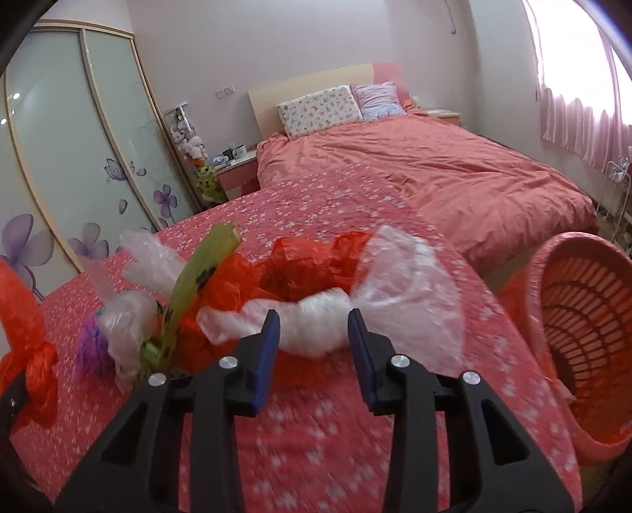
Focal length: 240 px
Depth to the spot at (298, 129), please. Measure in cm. roughly 178.7 cm
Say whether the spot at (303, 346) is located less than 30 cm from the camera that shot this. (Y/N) Y
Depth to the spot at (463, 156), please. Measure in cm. roughly 94.2 cm
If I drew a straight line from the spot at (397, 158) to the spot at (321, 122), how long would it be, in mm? roughly 1017 mm
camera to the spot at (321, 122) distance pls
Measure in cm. roughly 177.7 cm
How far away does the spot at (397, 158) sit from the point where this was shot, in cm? roughly 105.9 cm
